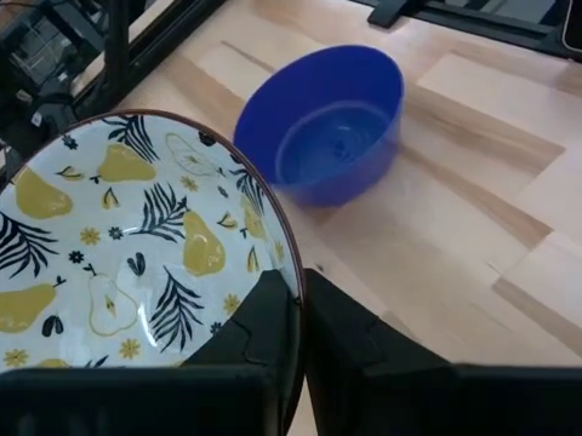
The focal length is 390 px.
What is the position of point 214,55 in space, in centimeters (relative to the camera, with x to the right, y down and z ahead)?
(-9.3, -19.6, 46.5)

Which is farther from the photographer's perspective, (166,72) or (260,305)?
(166,72)

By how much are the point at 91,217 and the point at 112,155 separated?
29mm

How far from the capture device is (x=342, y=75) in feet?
0.98

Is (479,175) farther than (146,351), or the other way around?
(479,175)

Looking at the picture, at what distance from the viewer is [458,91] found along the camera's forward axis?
0.930ft

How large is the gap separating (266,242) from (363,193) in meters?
0.16

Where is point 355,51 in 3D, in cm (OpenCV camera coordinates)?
(4.5, -11.6, 27.9)

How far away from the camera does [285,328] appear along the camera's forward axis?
2.87 inches

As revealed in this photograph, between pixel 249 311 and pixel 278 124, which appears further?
pixel 278 124

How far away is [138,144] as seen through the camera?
132 mm

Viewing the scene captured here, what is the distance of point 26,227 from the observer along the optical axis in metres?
0.14

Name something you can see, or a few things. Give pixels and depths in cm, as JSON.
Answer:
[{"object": "blue bowl", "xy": [325, 121], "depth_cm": 32.2}]

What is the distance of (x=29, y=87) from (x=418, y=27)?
47.1 centimetres

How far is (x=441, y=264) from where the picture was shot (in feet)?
0.75

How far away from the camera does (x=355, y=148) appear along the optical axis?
0.30m

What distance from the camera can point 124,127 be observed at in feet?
0.42

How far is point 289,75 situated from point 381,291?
6.92 inches
